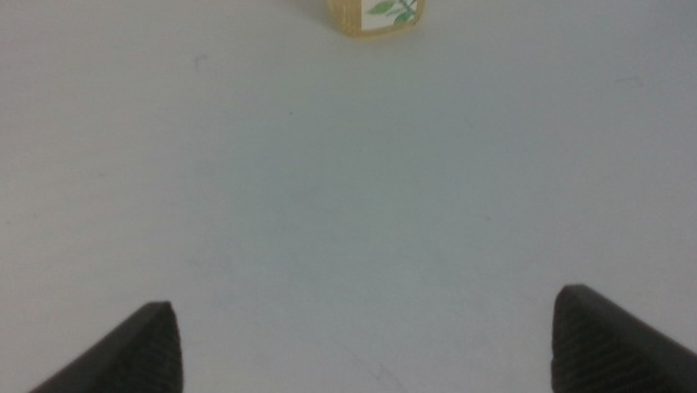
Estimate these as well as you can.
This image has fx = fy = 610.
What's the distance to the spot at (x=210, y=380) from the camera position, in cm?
The spot at (x=210, y=380) sits about 27.8 cm away.
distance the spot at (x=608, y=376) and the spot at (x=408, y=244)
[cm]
Around 21.8 cm.
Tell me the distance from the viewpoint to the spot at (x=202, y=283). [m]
0.303 m from the camera.
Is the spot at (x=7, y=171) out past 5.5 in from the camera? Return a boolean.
True
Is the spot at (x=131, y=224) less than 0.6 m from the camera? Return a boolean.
True
